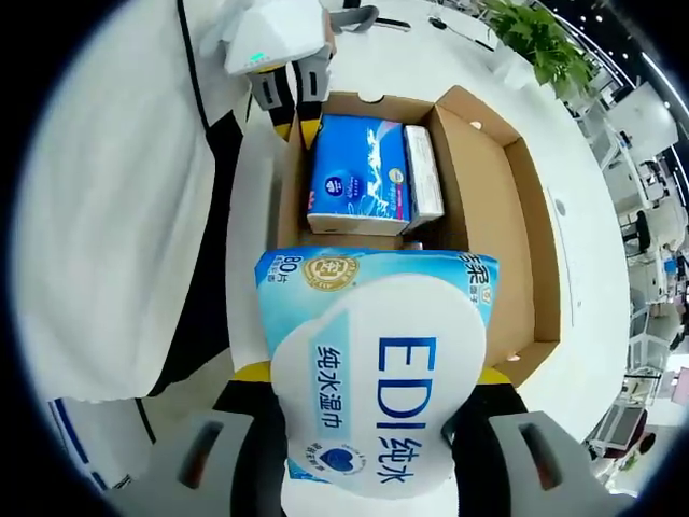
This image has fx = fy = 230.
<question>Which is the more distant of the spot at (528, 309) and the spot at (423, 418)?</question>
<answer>Probably the spot at (528, 309).</answer>
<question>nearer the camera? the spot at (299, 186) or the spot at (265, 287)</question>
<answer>The spot at (265, 287) is in front.</answer>
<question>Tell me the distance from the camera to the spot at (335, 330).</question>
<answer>I'd say 6.6 centimeters.</answer>
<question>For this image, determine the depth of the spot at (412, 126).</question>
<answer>Approximately 22.6 centimeters.</answer>
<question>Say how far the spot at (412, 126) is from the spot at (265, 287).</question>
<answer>Close to 24.3 centimeters.</answer>
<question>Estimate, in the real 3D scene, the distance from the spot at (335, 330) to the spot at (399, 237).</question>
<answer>About 21.2 centimeters.</answer>
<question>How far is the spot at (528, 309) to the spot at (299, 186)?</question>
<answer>Roughly 30.8 centimeters.</answer>
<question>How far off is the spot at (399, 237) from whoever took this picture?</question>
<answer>About 26.6 centimeters.</answer>
